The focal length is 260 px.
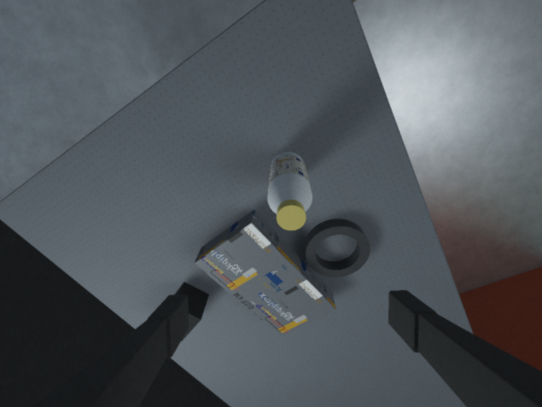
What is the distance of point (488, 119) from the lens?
3.241ft

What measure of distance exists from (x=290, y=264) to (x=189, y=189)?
0.675 ft

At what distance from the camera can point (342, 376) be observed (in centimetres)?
64.3

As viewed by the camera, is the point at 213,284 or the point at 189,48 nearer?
the point at 213,284

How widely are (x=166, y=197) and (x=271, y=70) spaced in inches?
10.07

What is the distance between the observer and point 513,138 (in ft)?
3.341

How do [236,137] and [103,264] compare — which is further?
[103,264]

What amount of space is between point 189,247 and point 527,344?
4.923ft

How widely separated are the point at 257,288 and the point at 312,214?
0.164 m

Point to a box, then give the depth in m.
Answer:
[265, 275], 0.437 m

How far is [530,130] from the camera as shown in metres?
1.001

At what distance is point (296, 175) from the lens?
0.299m

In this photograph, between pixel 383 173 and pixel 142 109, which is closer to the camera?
pixel 142 109

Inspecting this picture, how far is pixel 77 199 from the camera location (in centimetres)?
43.2

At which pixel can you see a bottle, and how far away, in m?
(289, 190), 0.277 m

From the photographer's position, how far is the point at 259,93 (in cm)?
34.6

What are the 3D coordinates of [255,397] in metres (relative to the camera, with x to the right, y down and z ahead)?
(-0.042, 0.532, 0.701)

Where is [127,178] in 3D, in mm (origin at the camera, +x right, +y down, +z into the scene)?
(-230, -40, 411)

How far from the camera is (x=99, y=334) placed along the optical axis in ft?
2.152
